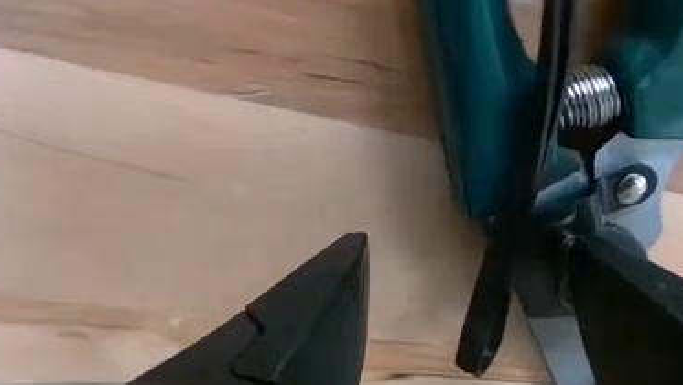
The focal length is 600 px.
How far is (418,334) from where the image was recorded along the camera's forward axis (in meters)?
0.135

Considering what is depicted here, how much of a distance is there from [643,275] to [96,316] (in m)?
0.108

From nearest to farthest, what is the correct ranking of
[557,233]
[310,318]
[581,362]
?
1. [310,318]
2. [557,233]
3. [581,362]

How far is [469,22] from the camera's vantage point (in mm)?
83

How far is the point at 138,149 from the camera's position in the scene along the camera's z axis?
4.62 inches

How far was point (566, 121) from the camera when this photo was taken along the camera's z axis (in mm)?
90

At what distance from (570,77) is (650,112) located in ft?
0.046

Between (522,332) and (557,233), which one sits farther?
(522,332)

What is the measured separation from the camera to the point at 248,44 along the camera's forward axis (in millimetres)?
109

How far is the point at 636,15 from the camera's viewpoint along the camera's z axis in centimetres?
8.7

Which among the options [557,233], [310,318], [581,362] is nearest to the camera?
[310,318]

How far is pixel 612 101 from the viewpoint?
0.088 m

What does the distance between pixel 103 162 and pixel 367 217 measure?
5.1 cm

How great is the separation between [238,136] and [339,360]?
0.052 metres

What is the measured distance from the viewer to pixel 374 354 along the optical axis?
13.8 cm

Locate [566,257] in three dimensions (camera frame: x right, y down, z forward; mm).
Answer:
(42, 12, 106)

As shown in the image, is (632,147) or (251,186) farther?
(251,186)

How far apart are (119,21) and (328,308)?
0.065 metres

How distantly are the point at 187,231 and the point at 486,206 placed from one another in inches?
2.45

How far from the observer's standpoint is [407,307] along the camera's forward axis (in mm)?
132

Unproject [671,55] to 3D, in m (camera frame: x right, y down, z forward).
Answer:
(0.051, -0.021, 0.085)

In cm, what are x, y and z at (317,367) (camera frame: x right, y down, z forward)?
(-0.2, 2.1, 7.2)
